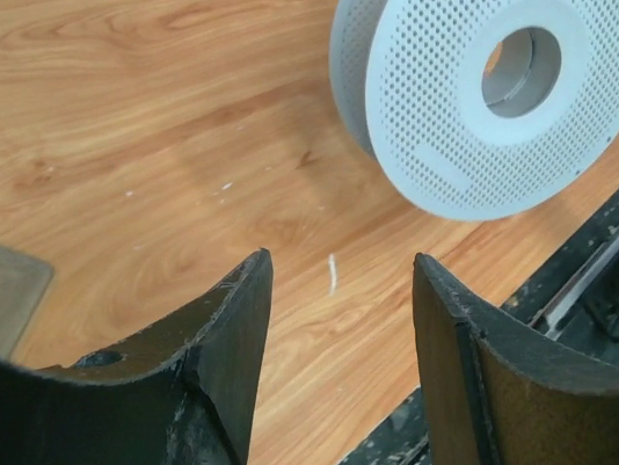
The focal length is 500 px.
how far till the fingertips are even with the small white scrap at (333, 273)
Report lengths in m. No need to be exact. 0.13 meters along the approach axis.
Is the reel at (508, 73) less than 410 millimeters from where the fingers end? yes
